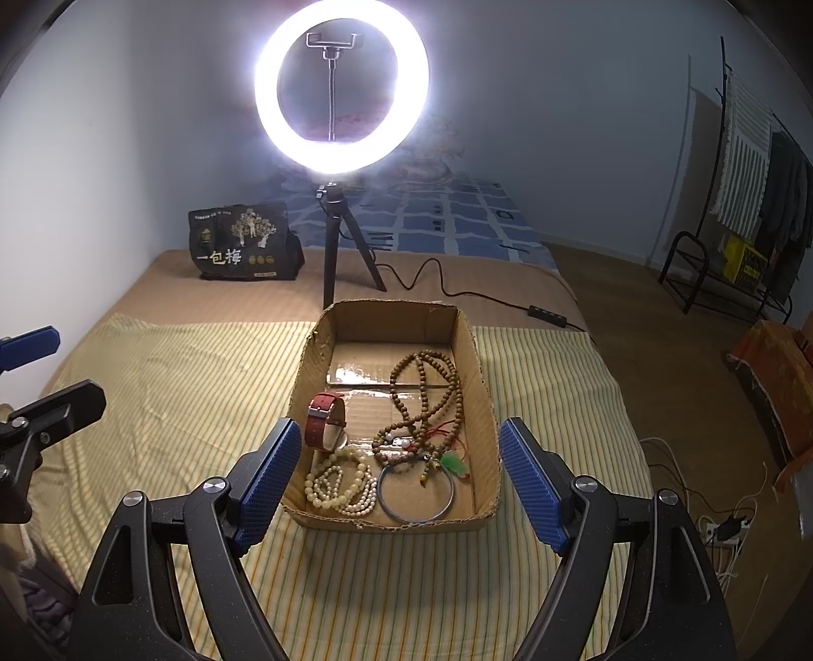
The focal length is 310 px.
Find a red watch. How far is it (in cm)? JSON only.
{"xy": [325, 420], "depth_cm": 25.8}
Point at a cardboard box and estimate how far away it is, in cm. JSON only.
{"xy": [486, 401], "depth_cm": 27.9}
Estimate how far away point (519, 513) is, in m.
0.243
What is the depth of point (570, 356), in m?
0.404
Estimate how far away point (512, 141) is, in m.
1.319
